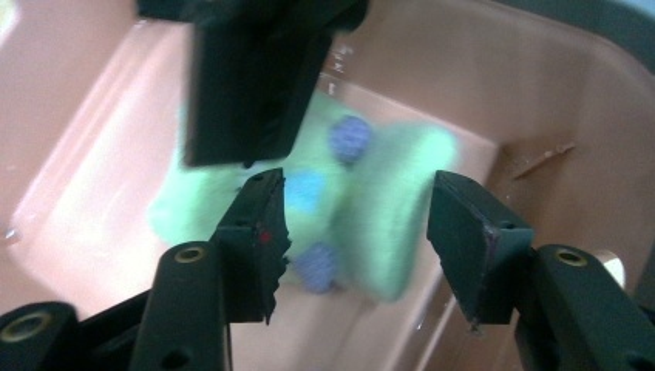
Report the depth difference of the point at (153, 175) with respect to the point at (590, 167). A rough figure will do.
by 8 cm
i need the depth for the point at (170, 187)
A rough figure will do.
Approximately 12 cm.
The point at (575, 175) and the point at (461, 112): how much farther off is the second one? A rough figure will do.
4 cm more distance.
